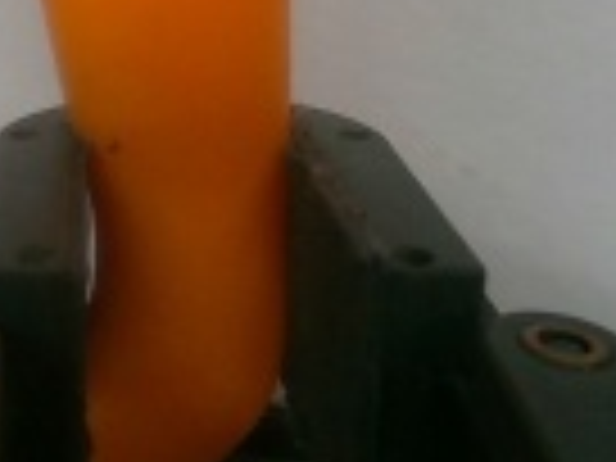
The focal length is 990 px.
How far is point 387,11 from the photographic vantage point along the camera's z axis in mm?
141

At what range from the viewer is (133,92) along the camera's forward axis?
0.290 feet

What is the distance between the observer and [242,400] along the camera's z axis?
0.341 ft

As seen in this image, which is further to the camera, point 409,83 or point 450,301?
point 409,83

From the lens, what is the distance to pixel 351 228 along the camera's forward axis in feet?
0.27

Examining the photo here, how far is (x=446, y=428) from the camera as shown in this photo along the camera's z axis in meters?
0.08

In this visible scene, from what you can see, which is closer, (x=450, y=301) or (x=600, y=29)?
(x=450, y=301)

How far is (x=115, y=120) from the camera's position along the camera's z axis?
9.0 cm

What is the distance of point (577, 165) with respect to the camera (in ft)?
0.46

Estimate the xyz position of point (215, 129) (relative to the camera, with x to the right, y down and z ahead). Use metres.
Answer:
(-0.009, -0.009, 0.091)

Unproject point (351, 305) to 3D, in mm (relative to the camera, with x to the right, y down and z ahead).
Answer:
(3, 6, 83)

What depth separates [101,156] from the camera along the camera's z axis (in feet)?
0.30

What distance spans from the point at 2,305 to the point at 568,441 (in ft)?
0.13

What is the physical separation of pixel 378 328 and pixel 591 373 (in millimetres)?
15

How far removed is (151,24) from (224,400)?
0.04 m

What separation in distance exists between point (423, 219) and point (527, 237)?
0.06 metres

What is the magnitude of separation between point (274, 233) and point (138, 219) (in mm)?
14

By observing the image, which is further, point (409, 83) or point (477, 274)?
point (409, 83)

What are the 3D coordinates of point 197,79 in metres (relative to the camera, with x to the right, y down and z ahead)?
(-0.010, -0.014, 0.089)

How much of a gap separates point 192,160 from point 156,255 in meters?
0.01

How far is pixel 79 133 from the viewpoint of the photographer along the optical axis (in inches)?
3.73
